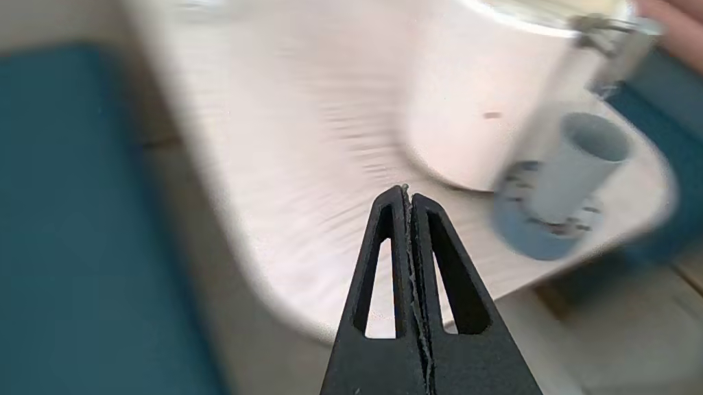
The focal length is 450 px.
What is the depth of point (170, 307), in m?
0.77
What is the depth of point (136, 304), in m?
0.77
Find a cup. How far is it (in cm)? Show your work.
Pixel: (568, 187)
Opposite edges: (555, 224), (603, 118)
Span in the image = √((603 − 555)² + (224 − 118)²) = 116 px
Actual span ≈ 13.0 cm
Depth = focal length × actual span ÷ span in the image = 450 × 13.0 ÷ 116 = 50.4 cm
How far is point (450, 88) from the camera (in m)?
0.52
